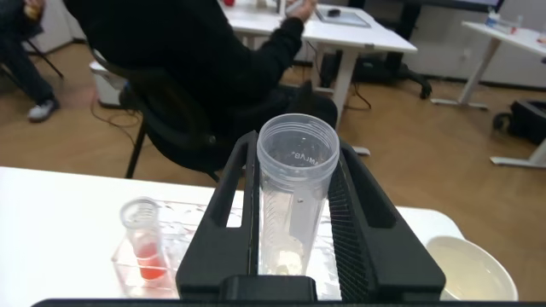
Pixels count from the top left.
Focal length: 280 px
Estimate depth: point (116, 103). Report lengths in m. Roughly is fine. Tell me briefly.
It's 2.0 meters away.
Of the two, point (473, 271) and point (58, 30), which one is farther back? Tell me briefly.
I'd go with point (58, 30).
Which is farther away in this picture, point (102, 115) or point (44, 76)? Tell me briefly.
Point (44, 76) is the farther one.
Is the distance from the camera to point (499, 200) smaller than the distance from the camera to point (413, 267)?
no
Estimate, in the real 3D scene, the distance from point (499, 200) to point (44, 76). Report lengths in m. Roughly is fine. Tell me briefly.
Straight line: 3.4 meters.
